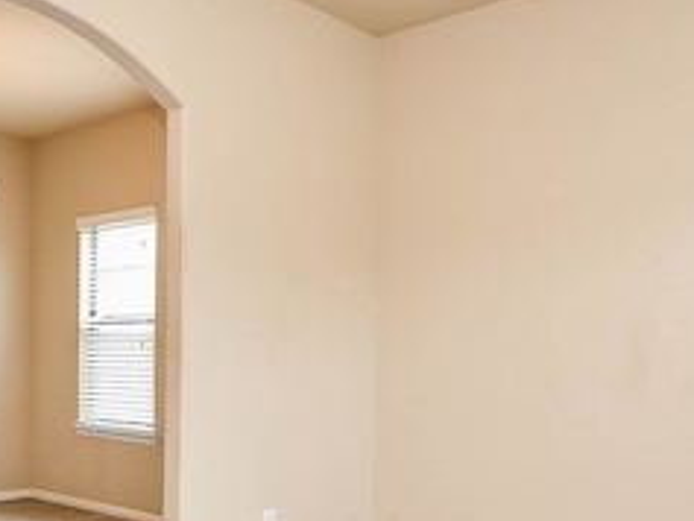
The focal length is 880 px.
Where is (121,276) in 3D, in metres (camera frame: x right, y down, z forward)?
(-1.62, 0.13, 6.22)

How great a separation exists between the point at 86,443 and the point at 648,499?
4.14 meters

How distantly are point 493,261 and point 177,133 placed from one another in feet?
5.32

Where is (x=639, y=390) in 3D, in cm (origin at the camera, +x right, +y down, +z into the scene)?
(125, 57, 377)

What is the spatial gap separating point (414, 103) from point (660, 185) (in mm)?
1424

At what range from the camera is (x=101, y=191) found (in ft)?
20.9

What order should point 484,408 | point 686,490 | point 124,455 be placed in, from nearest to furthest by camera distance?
1. point 686,490
2. point 484,408
3. point 124,455

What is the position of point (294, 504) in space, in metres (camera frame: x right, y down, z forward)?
(-0.26, 1.19, 4.14)

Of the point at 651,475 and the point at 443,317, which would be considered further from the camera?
the point at 443,317

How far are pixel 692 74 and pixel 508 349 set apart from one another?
1.42 meters

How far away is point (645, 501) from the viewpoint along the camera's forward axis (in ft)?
12.1

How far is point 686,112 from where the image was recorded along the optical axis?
3771 mm

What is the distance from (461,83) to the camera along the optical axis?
4524mm

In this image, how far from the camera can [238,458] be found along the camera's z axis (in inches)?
152

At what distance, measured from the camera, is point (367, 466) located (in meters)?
4.61

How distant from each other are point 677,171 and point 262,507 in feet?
7.67

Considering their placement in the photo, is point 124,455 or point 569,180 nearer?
point 569,180

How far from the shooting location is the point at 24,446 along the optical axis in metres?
6.75

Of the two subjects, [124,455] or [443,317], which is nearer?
[443,317]

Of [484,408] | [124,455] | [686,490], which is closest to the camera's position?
[686,490]

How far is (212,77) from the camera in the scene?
391cm

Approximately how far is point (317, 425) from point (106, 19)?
2.11 m

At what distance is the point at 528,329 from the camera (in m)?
4.13
